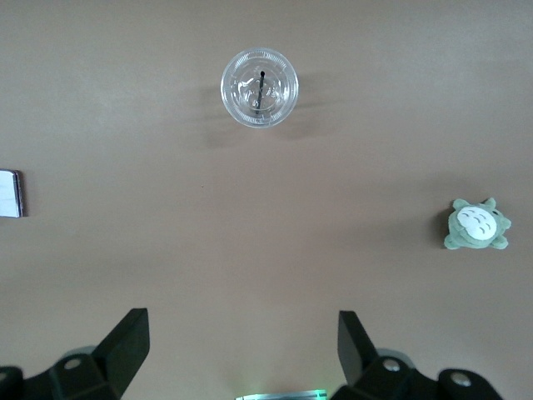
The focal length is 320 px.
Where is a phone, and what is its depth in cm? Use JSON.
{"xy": [10, 194], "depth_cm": 56.9}
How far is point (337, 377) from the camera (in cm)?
67.5
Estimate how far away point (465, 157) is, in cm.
56.8
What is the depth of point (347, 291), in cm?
62.9
